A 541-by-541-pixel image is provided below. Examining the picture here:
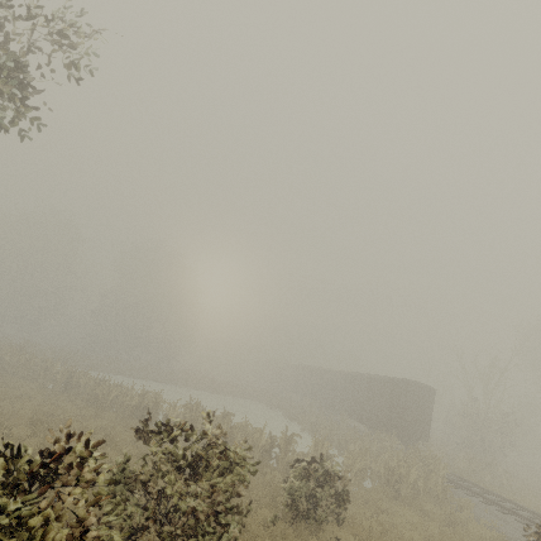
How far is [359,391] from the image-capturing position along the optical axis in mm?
31780

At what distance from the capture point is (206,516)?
6775 mm

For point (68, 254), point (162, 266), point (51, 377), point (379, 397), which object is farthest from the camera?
point (162, 266)

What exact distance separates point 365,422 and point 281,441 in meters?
13.9

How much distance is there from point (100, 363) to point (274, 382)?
92.0ft

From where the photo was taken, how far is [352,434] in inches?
1010

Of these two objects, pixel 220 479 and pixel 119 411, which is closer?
pixel 220 479

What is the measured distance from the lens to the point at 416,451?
68.2 ft

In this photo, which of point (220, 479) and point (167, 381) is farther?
point (167, 381)

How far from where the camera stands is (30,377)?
81.7 ft

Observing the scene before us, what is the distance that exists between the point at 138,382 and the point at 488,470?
109ft

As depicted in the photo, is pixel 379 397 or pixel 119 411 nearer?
pixel 119 411

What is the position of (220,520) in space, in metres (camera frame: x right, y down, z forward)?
(-0.83, 4.23, 6.68)

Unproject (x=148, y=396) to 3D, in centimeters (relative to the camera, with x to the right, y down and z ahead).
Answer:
(-659, 691, 2199)

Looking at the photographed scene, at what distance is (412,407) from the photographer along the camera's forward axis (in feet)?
89.0

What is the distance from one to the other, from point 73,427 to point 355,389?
22.9 m

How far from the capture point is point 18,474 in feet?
13.3

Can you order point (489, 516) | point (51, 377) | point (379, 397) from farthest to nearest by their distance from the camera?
point (379, 397), point (51, 377), point (489, 516)

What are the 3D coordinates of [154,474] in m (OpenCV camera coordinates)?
(-1.98, 3.53, 6.89)
